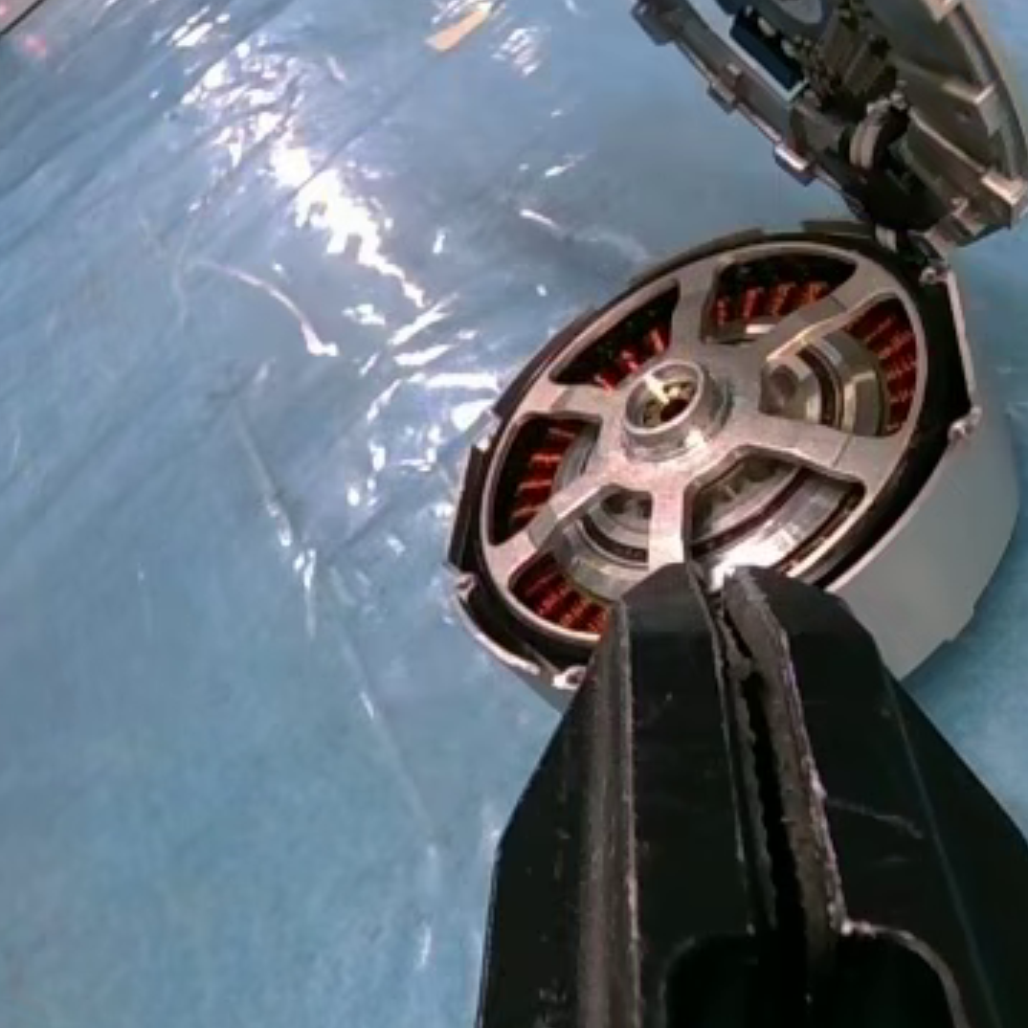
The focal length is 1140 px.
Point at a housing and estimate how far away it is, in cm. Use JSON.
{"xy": [943, 541], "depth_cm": 14.9}
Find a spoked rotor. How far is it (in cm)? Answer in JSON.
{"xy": [690, 435], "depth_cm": 16.6}
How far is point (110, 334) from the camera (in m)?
0.41
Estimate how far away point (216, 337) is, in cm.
35.7
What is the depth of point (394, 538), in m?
0.24
